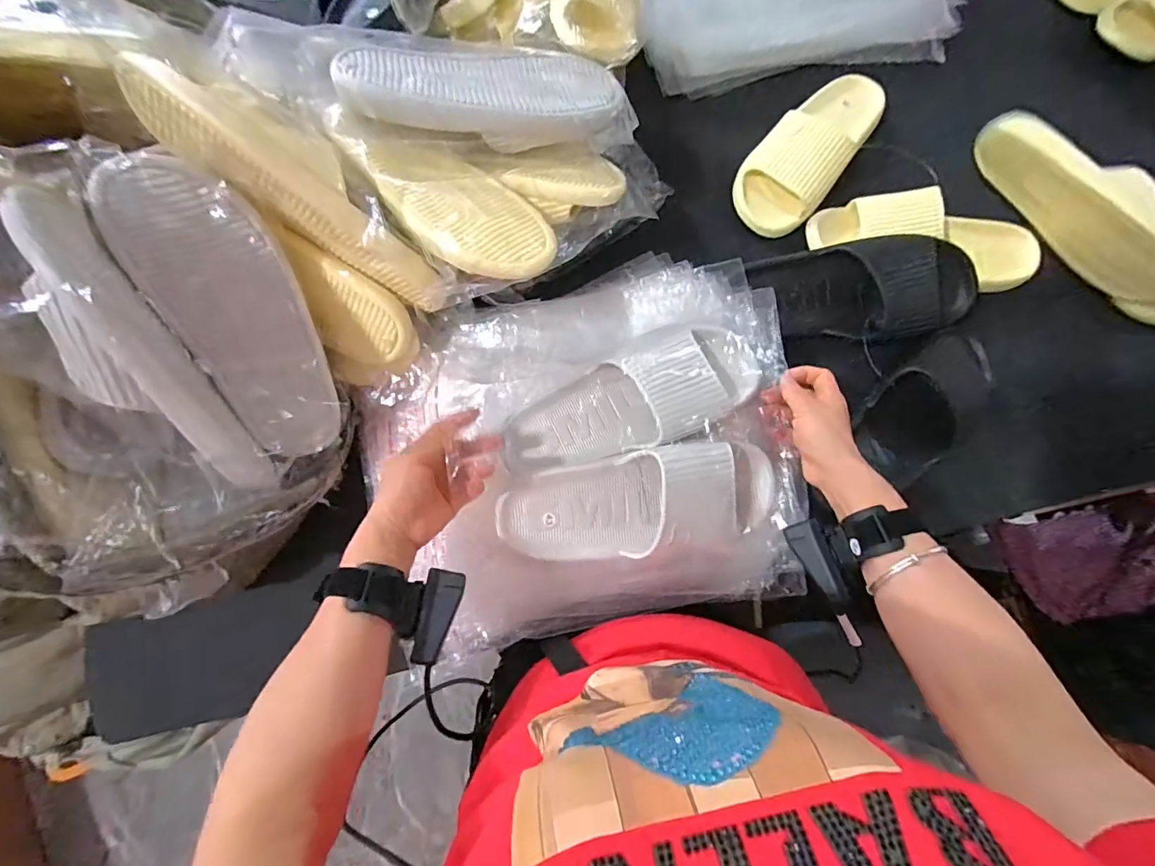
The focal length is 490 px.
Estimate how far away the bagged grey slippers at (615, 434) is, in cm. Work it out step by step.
Opposite edges: (496, 503), (771, 503)
Real size ≈ 26.7 cm
Apparent size = 771 − 496 = 275 px
Distance from the camera = focal length × real size / apparent size = 490 × 26.7 / 275 = 47.6 cm
